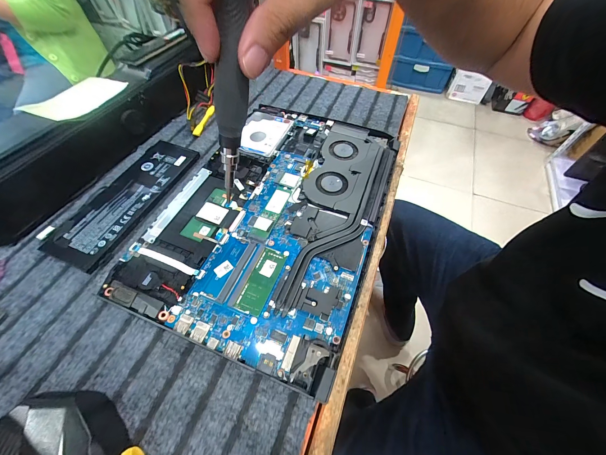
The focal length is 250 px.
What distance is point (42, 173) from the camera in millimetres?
306

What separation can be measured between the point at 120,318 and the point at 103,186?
19.6 cm

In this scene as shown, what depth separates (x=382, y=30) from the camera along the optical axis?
0.830 m

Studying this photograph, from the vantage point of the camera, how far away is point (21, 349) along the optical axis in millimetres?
239

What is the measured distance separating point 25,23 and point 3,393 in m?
1.325

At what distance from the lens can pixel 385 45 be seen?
0.816 meters

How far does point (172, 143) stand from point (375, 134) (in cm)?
31.6

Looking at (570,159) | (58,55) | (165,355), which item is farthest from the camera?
(570,159)

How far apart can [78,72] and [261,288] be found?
4.687 feet

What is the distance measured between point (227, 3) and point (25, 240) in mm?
366

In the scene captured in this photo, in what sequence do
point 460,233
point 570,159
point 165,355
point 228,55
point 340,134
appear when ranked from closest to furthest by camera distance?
point 228,55
point 165,355
point 340,134
point 460,233
point 570,159

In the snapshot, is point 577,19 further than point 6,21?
No

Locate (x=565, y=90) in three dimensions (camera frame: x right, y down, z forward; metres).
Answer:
(0.256, -0.134, 0.249)

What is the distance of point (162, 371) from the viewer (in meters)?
0.231

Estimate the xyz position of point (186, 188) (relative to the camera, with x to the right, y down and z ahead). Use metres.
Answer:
(-0.153, -0.051, 0.334)

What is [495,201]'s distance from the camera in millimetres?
1356

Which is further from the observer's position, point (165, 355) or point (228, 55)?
point (165, 355)

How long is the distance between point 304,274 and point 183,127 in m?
0.331

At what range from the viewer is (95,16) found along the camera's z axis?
1150 millimetres

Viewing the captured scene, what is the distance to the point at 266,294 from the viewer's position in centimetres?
25.2

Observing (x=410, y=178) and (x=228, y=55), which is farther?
(x=410, y=178)

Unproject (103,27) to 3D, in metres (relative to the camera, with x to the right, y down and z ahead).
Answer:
(-0.926, -0.927, 1.179)

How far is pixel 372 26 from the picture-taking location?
796mm
